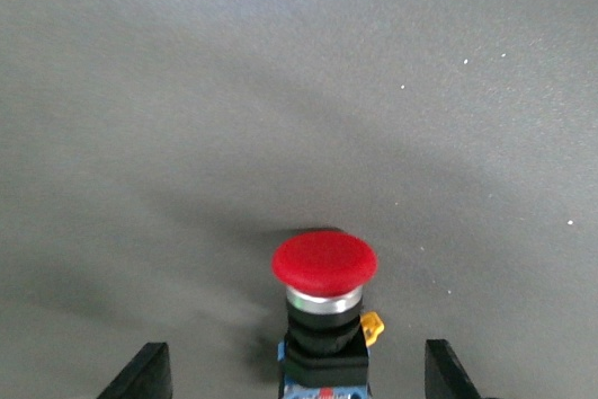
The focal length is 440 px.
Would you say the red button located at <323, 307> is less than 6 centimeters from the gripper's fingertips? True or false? true
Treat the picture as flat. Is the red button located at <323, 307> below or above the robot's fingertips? above
